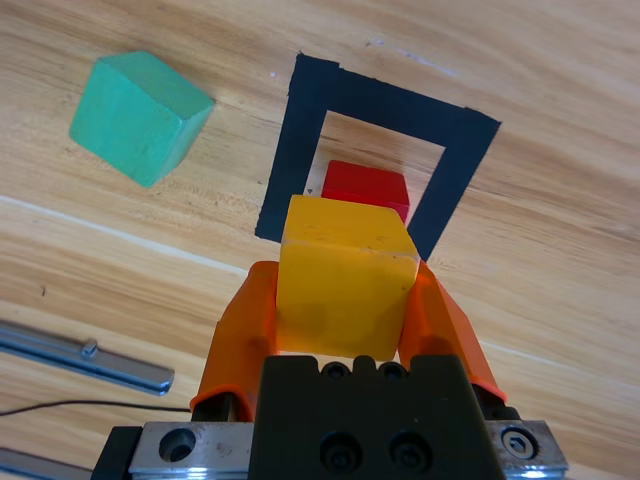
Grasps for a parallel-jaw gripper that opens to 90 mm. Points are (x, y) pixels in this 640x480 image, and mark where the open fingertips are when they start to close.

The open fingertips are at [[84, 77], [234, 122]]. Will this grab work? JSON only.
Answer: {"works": true}

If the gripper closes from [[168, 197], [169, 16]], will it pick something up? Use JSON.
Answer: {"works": true}

